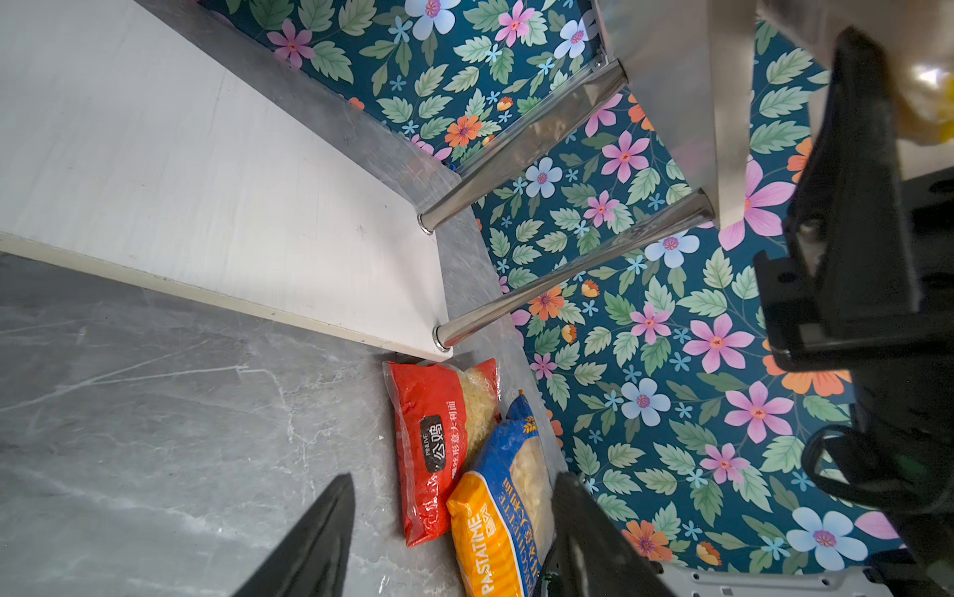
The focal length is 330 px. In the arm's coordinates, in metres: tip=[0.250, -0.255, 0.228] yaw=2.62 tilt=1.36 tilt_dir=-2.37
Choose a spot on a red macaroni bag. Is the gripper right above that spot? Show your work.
Red macaroni bag: pixel (445, 401)
Where the gripper would land: (162, 572)
Gap right in the image ≈ 0.174 m
Gap up in the image ≈ 0.151 m
Image right, in the arm's axes = (cos(yaw), sin(yaw)) = (cos(2.62), sin(2.62)) = (-0.867, 0.498)
Image up, in the arm's axes = (-sin(yaw), cos(yaw)) = (-0.498, -0.867)
Move = gap right × image right + gap up × image up = 0.174 × (-0.867, 0.498) + 0.151 × (-0.498, -0.867) = (-0.226, -0.044) m
New position = tip + move = (0.250, -0.255) + (-0.226, -0.044) = (0.024, -0.299) m
Distance to move = √((-0.226)² + (-0.044)²) = 0.230 m
Lined up (within 0.02 m)? 0.230 ≥ 0.02, so no
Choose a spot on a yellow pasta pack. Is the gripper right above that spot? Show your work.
Yellow pasta pack: pixel (498, 504)
Where the gripper would land: (162, 572)
Gap right in the image ≈ 0.256 m
Gap up in the image ≈ 0.070 m
Image right, in the arm's axes = (cos(yaw), sin(yaw)) = (cos(2.62), sin(2.62)) = (-0.867, 0.498)
Image up, in the arm's axes = (-sin(yaw), cos(yaw)) = (-0.498, -0.867)
Move = gap right × image right + gap up × image up = 0.256 × (-0.867, 0.498) + 0.070 × (-0.498, -0.867) = (-0.257, 0.067) m
New position = tip + move = (0.250, -0.255) + (-0.257, 0.067) = (-0.007, -0.188) m
Distance to move = √((-0.257)² + 0.067²) = 0.266 m
Lined up (within 0.02 m)? 0.266 ≥ 0.02, so no
